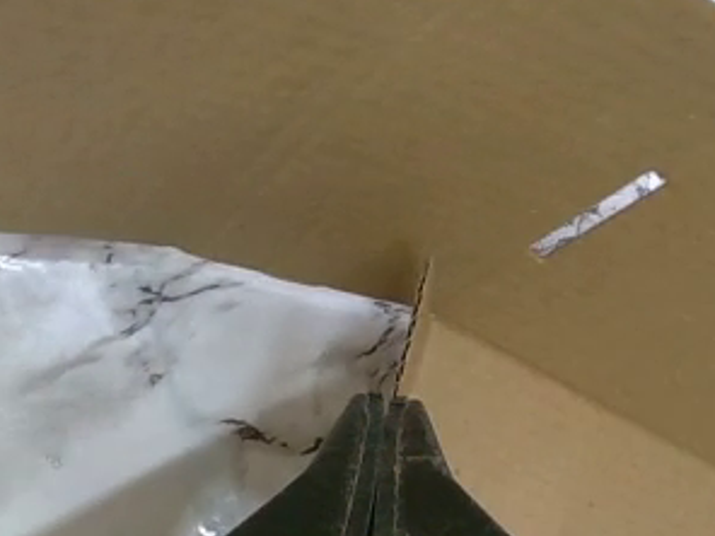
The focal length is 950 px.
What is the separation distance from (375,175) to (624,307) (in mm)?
58

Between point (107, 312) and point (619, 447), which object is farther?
point (619, 447)

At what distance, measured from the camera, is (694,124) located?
0.437ft

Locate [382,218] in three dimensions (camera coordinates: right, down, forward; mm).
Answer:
(4, -8, 160)

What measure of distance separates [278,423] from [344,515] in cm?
8.4

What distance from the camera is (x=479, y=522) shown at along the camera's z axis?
0.093 metres

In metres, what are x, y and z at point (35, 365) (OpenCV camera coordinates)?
(-0.053, 0.016, 0.159)

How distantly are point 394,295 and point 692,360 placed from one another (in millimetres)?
61

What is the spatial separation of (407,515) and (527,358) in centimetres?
10.5

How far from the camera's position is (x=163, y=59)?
0.121m

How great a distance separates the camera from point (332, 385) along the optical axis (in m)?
0.186

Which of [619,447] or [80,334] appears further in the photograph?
[619,447]

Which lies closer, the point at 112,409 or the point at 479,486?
the point at 112,409

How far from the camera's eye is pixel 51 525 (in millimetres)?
157

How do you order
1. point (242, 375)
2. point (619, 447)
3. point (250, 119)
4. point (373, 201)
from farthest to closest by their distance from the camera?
1. point (619, 447)
2. point (242, 375)
3. point (373, 201)
4. point (250, 119)

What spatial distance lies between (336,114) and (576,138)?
0.035m

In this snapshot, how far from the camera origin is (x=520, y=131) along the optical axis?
0.449 ft

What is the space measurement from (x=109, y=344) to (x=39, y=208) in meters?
0.027

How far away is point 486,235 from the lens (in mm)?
163

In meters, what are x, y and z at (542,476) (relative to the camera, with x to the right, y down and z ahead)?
(0.039, 0.044, 0.196)

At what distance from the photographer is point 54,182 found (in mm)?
144

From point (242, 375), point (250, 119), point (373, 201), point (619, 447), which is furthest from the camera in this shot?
point (619, 447)

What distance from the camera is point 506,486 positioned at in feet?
0.629
